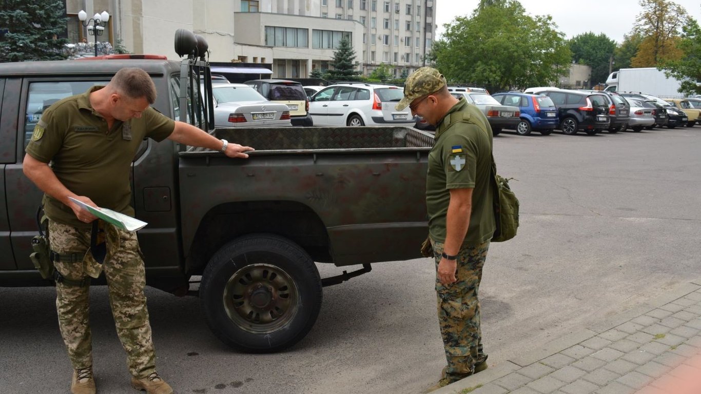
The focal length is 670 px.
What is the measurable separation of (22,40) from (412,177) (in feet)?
85.5

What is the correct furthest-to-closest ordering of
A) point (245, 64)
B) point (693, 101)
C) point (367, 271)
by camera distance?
point (245, 64), point (693, 101), point (367, 271)

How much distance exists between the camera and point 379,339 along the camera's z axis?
190 inches

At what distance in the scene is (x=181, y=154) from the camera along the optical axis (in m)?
4.21

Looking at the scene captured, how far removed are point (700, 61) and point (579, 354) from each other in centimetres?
3523

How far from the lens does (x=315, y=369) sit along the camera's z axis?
429cm

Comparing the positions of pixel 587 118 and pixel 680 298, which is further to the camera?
pixel 587 118

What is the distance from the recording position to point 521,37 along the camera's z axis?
5253 centimetres

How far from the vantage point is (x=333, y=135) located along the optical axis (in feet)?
19.0

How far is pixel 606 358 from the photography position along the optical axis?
4.02 metres

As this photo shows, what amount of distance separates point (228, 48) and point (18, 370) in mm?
56653

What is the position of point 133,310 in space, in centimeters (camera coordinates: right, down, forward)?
(-128, 67, 392)

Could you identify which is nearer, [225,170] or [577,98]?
[225,170]

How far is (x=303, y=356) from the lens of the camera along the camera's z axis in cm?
451

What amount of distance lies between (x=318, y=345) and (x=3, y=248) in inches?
85.5

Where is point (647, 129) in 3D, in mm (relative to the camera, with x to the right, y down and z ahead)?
(13606, -3116, 30547)

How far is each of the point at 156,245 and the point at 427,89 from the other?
79.5 inches

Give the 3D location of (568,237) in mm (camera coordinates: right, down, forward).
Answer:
(2614, 482, 7980)

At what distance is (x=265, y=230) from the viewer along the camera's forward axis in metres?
4.62

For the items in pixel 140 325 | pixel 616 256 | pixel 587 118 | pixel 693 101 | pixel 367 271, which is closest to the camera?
pixel 140 325

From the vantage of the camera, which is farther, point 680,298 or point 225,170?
point 680,298

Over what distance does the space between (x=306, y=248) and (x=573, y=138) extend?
2060 centimetres

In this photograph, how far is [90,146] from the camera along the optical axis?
3660 millimetres
